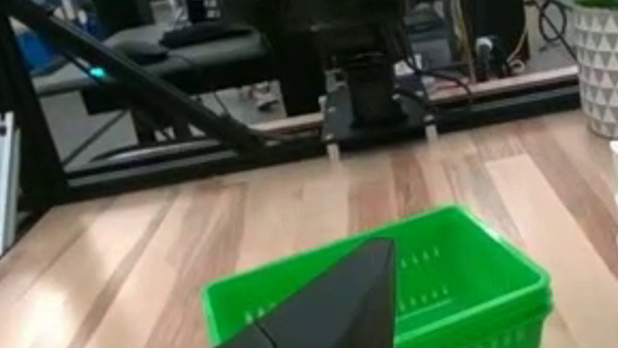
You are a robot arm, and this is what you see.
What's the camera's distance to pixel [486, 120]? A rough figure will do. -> approximately 75 cm
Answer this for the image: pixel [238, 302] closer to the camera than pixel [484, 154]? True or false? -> true
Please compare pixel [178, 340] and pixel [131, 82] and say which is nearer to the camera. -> pixel [178, 340]
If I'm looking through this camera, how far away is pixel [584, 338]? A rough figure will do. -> approximately 38 cm
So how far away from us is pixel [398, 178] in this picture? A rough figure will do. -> approximately 66 cm
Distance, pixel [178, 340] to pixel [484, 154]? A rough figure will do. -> approximately 33 cm
